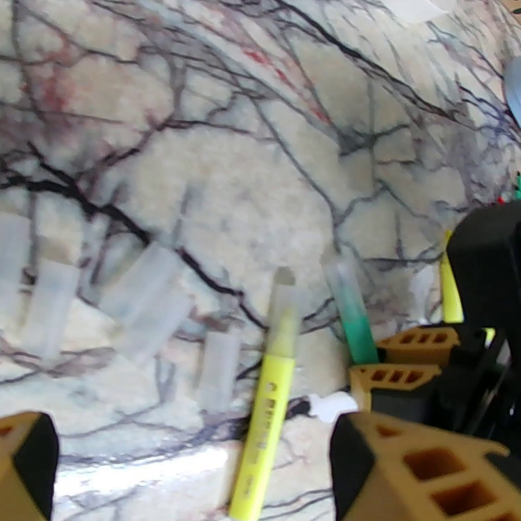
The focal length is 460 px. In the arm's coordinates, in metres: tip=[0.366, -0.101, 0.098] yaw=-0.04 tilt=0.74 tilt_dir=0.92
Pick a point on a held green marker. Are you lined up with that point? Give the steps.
Held green marker: pixel (357, 319)
Going straight down, the gripper lands at: (65, 350)
Gap right in the image ≈ 0.162 m
Gap up in the image ≈ 0.001 m
Image right, in the arm's axes = (cos(yaw), sin(yaw)) = (cos(-0.04), sin(-0.04)) = (0.999, -0.040)
Image up, in the arm's axes = (-sin(yaw), cos(yaw)) = (0.040, 0.999)
Move = gap right × image right + gap up × image up = 0.162 × (0.999, -0.040) + 0.001 × (0.040, 0.999) = (0.162, -0.005) m
Goal = tip + move = (0.366, -0.101) + (0.162, -0.005) = (0.528, -0.106) m
Distance to move = √(0.162² + (-0.005)²) = 0.162 m
Lined up (within 0.02 m)? 0.162 ≥ 0.02, so no
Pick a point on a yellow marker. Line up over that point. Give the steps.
Yellow marker: pixel (266, 406)
Going straight down, the gripper lands at: (65, 350)
Gap right in the image ≈ 0.096 m
Gap up in the image ≈ -0.036 m
Image right, in the arm's axes = (cos(yaw), sin(yaw)) = (cos(-0.04), sin(-0.04)) = (0.999, -0.040)
Image up, in the arm's axes = (-sin(yaw), cos(yaw)) = (0.040, 0.999)
Move = gap right × image right + gap up × image up = 0.096 × (0.999, -0.040) + (-0.036) × (0.040, 0.999) = (0.094, -0.040) m
Goal = tip + move = (0.366, -0.101) + (0.094, -0.040) = (0.460, -0.141) m
Distance to move = √(0.094² + (-0.040)²) = 0.102 m
Already lined up (within 0.02 m)? 0.102 ≥ 0.02, so no
